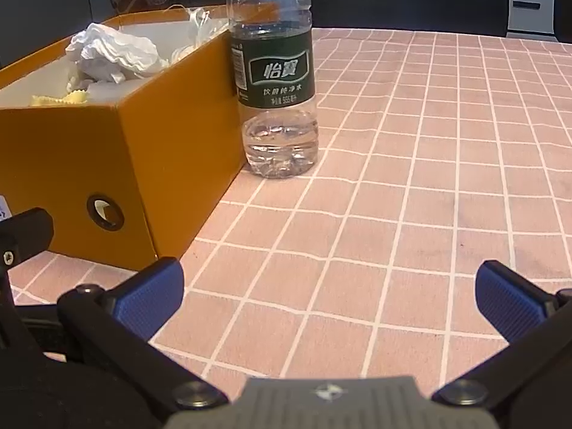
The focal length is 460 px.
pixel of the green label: [272, 36]
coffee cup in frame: No.
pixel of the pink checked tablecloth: [520, 170]
